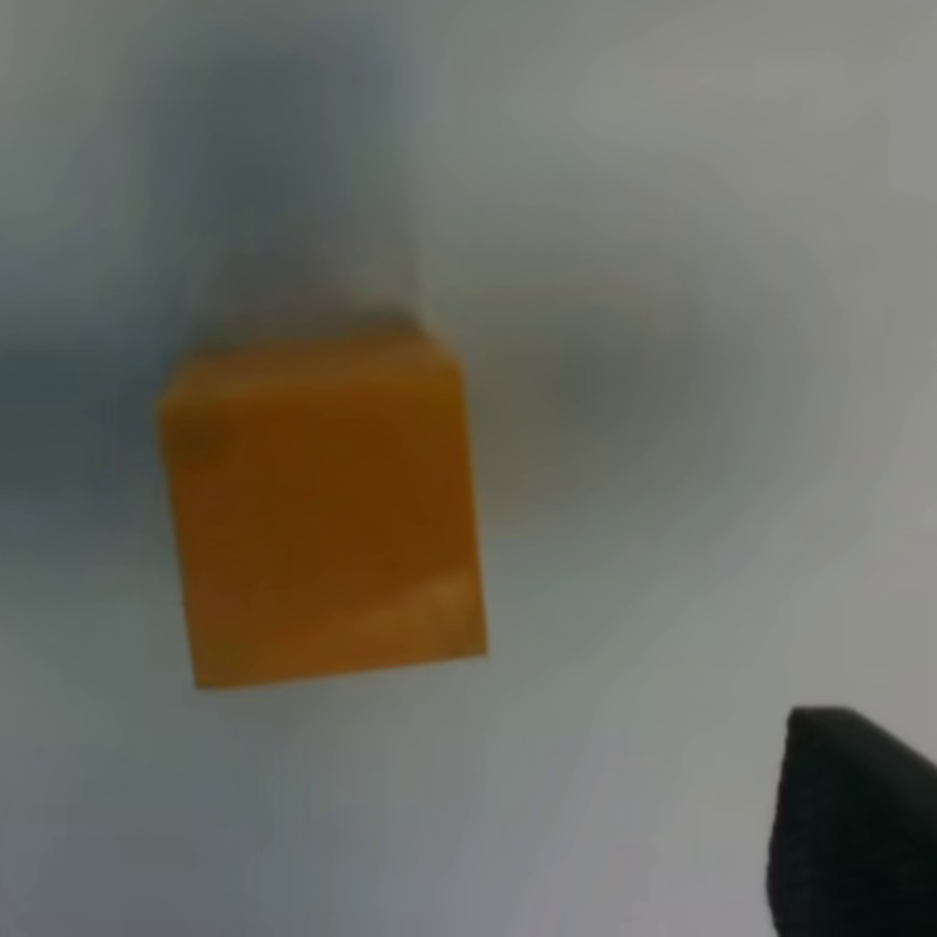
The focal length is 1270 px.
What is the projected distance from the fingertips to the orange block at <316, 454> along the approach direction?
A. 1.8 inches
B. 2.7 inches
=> A
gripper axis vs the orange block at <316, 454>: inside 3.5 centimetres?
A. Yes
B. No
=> A
